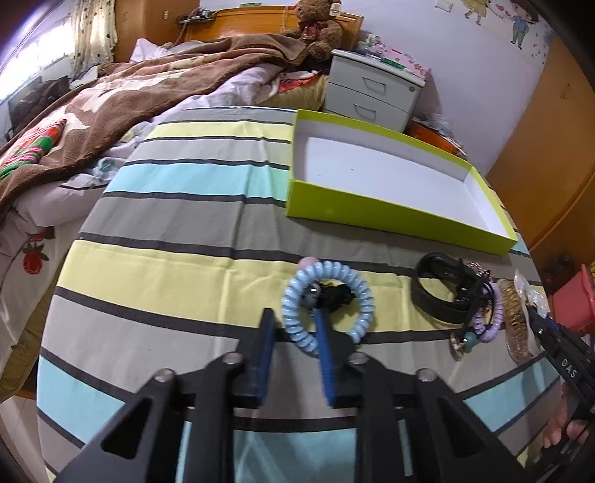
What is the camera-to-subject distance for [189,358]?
108 millimetres

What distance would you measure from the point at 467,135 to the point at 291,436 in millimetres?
1557

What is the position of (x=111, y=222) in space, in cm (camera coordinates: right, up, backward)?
(-15.3, 2.8, -14.5)

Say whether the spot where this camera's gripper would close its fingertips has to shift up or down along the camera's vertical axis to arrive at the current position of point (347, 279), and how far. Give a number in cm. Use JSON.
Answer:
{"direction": "up", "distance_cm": 2.1}

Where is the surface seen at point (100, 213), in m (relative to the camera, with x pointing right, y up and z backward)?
(-0.173, 0.038, -0.148)

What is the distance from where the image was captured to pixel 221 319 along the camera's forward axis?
123 mm

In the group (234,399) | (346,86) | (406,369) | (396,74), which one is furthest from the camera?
(346,86)

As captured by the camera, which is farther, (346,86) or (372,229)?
(346,86)

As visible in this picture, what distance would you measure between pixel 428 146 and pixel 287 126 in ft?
0.647

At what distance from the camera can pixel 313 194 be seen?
151 mm

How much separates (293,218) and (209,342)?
0.107m

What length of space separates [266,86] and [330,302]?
0.804m

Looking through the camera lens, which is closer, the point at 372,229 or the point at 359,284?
the point at 359,284

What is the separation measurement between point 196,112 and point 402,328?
14.49 inches

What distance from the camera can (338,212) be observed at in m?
0.165

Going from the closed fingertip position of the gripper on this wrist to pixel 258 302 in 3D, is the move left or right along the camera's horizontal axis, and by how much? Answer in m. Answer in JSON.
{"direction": "left", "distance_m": 0.021}

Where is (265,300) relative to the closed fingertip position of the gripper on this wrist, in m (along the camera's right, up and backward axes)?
(-0.017, 0.008, -0.003)

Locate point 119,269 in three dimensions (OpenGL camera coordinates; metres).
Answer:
(-0.122, -0.009, -0.127)

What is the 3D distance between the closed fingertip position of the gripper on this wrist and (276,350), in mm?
23

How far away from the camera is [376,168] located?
0.230 m

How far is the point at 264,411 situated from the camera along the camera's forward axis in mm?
99

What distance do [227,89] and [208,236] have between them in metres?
0.524

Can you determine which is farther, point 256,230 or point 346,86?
point 346,86

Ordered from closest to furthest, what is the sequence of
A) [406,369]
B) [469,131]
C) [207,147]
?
[406,369]
[207,147]
[469,131]

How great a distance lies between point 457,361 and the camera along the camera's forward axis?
125 millimetres

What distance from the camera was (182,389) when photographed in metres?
0.064

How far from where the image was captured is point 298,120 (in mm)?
235
